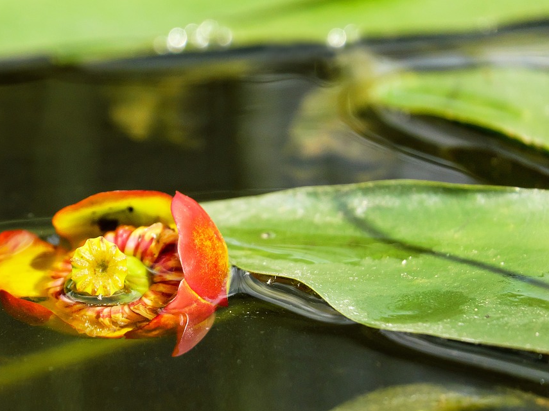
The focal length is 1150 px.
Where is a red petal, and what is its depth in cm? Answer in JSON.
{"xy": [112, 213], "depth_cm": 18.8}
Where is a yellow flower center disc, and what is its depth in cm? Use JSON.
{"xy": [99, 267], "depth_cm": 18.1}
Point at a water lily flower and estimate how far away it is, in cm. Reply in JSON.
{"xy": [117, 268], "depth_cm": 18.0}
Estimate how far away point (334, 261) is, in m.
0.184
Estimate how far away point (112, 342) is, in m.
0.178
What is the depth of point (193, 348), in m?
0.178
